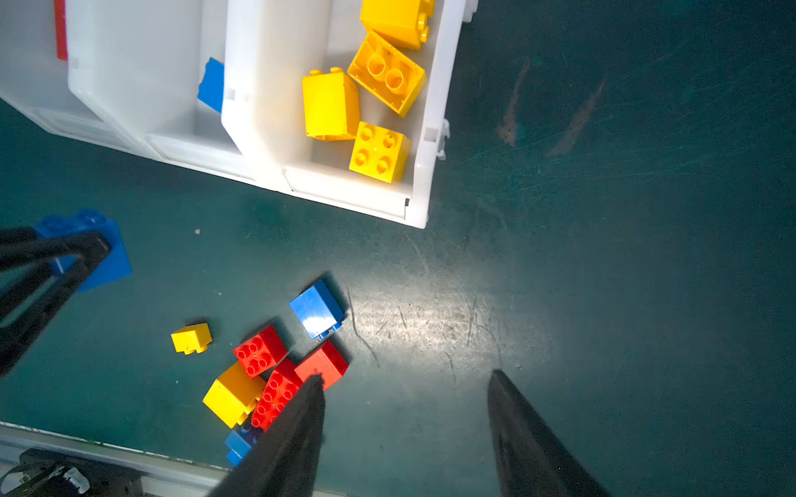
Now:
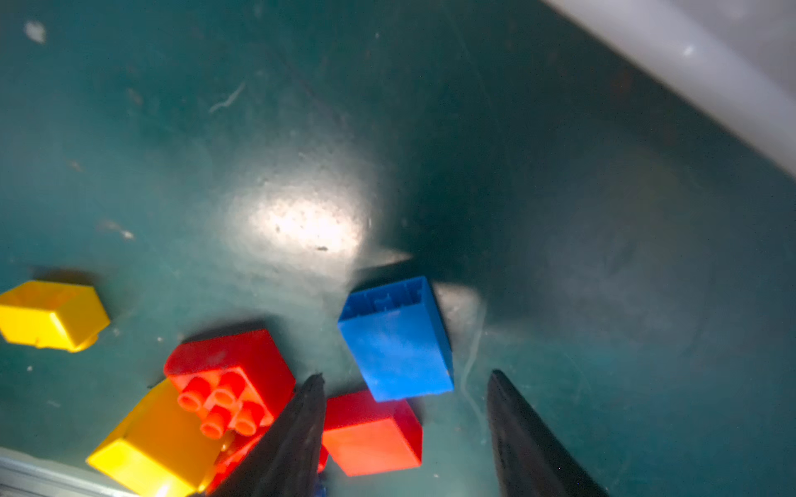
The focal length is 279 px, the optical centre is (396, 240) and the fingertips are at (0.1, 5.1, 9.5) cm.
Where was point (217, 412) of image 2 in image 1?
[252, 360]
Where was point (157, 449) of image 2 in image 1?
[230, 385]
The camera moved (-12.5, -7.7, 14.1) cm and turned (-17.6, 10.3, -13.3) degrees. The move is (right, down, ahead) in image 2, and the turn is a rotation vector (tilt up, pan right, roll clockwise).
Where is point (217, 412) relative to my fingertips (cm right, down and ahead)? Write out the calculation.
In image 1: (252, 360)
Lens distortion: small
Without the rotation = (252, 360) rotated by (17.6, -10.3, 13.3) degrees = (178, 234)
Shift in y = 234 - 412 = -178 px
Pixels from centre = 234 - 240 = -6 px
Depth = (focal length · move down - pixels from centre · move ahead) / shift = (279 · (-7.7) - (-6) · 14.1) / (-178) = (-2148.3 - (-84.6)) / (-178) = -2063.7 / (-178) = 11.6 cm
Right of the camera ≈ -7.5 cm
Down from the camera ≈ 6.7 cm
Offset = (right, down, depth) - fingertips = (-7.5, 6.7, 11.6) - (0.1, 5.1, 9.5) = (-7.6, 1.6, 2.1) cm
Between the fingers? no
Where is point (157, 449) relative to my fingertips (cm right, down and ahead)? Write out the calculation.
In image 1: (230, 385)
Lens distortion: small
Without the rotation = (230, 385) rotated by (17.6, -10.3, 13.3) degrees = (151, 253)
Shift in y = 253 - 449 = -196 px
Pixels from centre = 253 - 240 = 13 px
Depth = (focal length · move down - pixels from centre · move ahead) / shift = (279 · (-7.7) - 13 · 14.1) / (-196) = (-2148.3 - 183.3) / (-196) = -2331.6 / (-196) = 11.9 cm
Right of the camera ≈ -10.2 cm
Down from the camera ≈ 8.3 cm
Offset = (right, down, depth) - fingertips = (-10.2, 8.3, 11.9) - (0.1, 5.1, 9.5) = (-10.3, 3.2, 2.4) cm
Between the fingers? no
